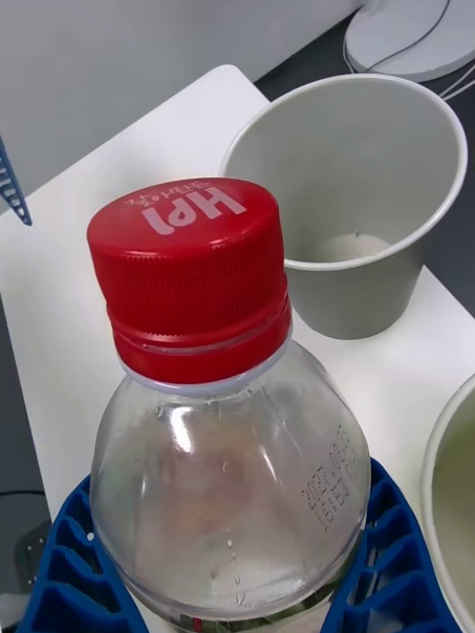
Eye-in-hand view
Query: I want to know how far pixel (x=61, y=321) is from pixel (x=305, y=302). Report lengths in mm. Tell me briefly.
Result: Straight-line distance, pixel (x=61, y=321) to pixel (x=305, y=302): 444 millimetres.
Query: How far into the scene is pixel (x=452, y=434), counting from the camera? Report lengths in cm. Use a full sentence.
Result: In camera coordinates, pixel (x=452, y=434) has a depth of 29.3 centimetres.
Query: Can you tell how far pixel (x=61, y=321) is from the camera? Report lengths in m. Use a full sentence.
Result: Along the camera's viewing axis, pixel (x=61, y=321) is 0.682 metres out.
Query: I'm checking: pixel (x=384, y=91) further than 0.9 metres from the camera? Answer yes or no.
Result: No.
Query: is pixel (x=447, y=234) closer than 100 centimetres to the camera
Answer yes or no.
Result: No.
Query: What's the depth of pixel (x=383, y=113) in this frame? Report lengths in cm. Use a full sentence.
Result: Measured from the camera, pixel (x=383, y=113) is 40.3 centimetres away.
